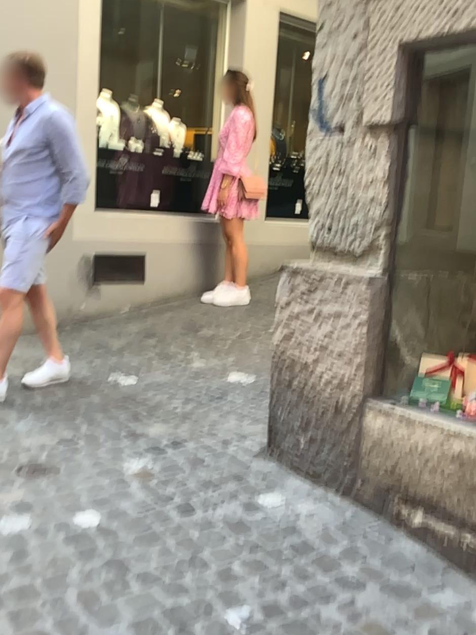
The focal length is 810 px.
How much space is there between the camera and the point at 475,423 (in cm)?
291

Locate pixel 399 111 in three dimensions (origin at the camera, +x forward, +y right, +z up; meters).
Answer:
(2.87, 0.57, 0.73)

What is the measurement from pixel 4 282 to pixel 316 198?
5.79 feet

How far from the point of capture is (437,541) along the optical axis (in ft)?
8.93

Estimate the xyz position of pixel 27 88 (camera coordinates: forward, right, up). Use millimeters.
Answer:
(4080, -1051, 1140)

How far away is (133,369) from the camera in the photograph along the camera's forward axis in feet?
15.4

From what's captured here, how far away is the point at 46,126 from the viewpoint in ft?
13.2

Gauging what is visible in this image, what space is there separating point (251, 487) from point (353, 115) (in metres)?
1.47

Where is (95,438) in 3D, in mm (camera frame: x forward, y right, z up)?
(3608, -635, -540)

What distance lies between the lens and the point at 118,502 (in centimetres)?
296

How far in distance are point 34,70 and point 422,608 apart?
3135 mm

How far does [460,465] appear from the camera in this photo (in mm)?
2605

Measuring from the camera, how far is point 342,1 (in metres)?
3.04

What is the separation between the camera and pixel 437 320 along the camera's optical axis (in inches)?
122

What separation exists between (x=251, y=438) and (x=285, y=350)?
1.80 ft

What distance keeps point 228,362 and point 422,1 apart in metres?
2.63

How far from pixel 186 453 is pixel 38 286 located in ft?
4.48

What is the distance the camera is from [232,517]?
288 cm
